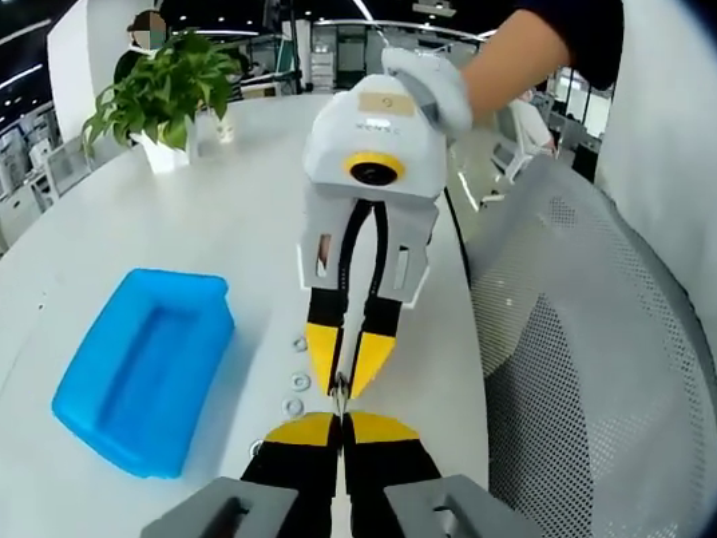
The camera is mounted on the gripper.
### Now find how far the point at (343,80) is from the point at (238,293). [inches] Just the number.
241.0

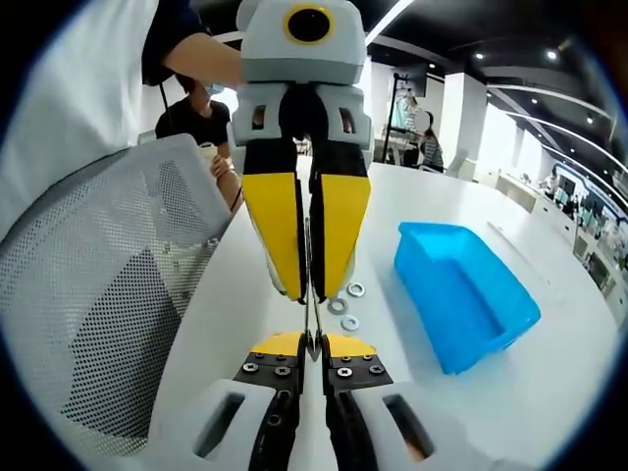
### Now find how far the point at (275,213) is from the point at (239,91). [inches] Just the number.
3.6

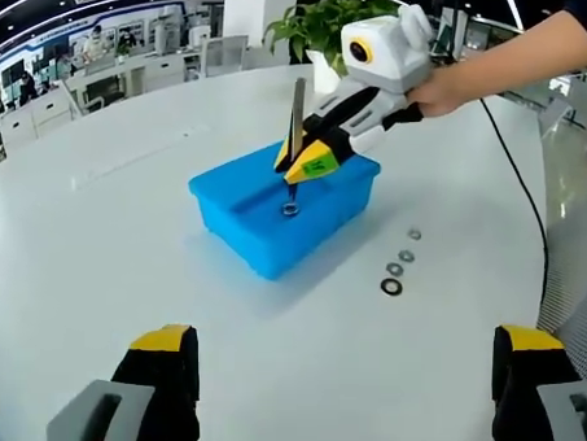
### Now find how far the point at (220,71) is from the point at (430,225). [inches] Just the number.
102.7

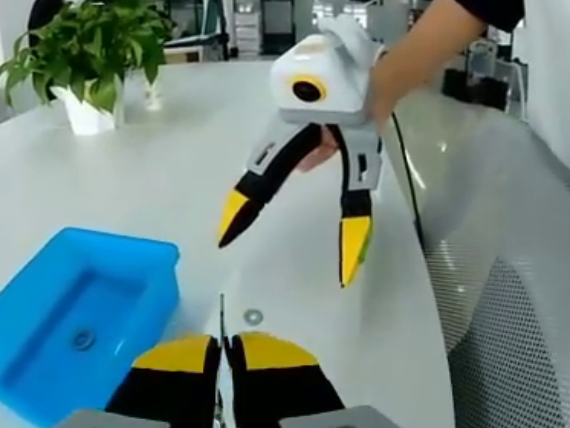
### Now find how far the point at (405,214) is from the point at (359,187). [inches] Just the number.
6.7

